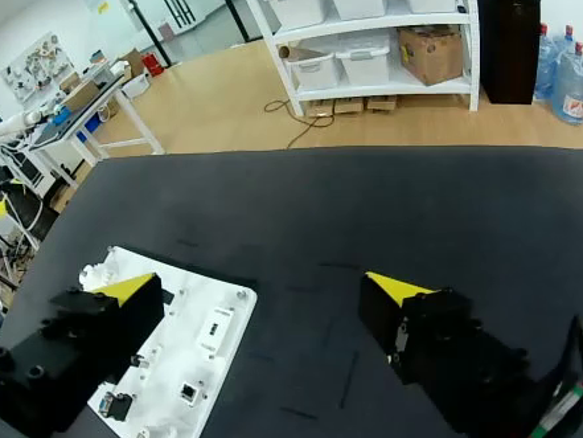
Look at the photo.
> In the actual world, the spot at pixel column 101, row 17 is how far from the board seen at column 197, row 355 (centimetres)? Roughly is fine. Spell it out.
Four hundred forty-six centimetres
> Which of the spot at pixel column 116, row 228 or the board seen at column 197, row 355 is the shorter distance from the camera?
The board seen at column 197, row 355
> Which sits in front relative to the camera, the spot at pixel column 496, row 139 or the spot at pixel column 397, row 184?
The spot at pixel column 397, row 184
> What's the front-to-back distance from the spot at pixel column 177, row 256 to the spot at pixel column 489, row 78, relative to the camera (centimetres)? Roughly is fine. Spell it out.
Seventy-five centimetres
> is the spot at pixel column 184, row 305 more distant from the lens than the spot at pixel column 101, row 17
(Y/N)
N
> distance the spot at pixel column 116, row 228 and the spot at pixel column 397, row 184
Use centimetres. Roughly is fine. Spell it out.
Forty-eight centimetres
